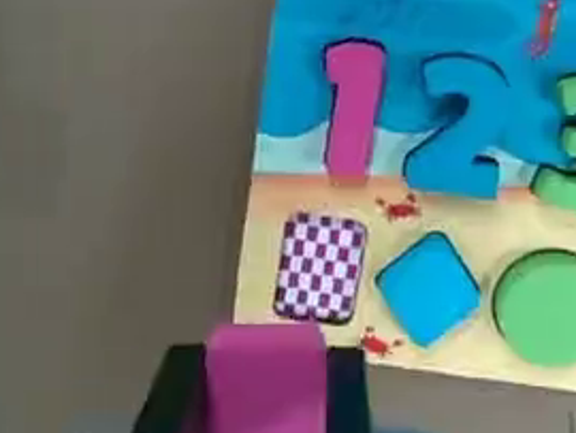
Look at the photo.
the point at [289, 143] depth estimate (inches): 9.3
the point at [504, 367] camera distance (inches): 9.9
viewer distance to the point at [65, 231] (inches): 9.8
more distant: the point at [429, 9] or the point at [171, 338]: point at [171, 338]
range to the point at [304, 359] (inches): 5.9
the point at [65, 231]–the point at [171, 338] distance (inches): 1.8
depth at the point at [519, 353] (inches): 9.7
